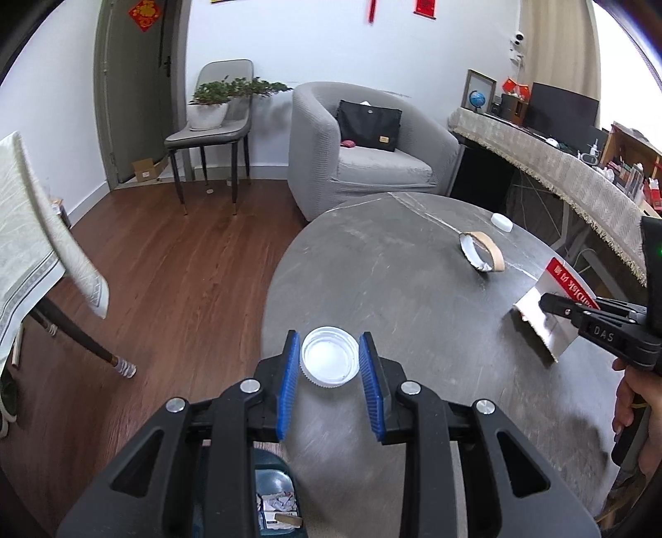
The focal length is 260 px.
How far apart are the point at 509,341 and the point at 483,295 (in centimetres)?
5.5

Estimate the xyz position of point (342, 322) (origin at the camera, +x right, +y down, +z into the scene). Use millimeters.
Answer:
(10, 34, 179)

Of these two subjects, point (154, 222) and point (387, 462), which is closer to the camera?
point (387, 462)

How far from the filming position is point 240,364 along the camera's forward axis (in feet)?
2.190

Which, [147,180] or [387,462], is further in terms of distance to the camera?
[147,180]

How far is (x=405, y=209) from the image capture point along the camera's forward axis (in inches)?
12.77

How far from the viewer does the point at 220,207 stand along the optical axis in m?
1.286

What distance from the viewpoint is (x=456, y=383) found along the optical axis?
147 millimetres

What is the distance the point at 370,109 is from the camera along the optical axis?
1063mm

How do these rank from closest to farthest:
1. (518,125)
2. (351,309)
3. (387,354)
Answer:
1. (387,354)
2. (351,309)
3. (518,125)

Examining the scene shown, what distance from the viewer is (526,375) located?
150 millimetres

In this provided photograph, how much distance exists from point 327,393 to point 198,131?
4.396 feet

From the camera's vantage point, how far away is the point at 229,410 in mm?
64

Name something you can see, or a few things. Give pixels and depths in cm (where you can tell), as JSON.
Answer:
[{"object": "wrapper", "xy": [542, 327], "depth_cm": 17.4}, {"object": "round marble table", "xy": [393, 264], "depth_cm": 23.3}, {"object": "white plastic lid", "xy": [329, 363], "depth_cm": 12.2}, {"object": "teal bin", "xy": [273, 492]}]

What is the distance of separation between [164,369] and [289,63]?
5.227 feet

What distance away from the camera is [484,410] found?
2.42 inches

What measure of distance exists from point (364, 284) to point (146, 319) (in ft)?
2.811

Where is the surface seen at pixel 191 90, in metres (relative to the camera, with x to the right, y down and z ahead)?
(-0.856, -1.146, 1.102)
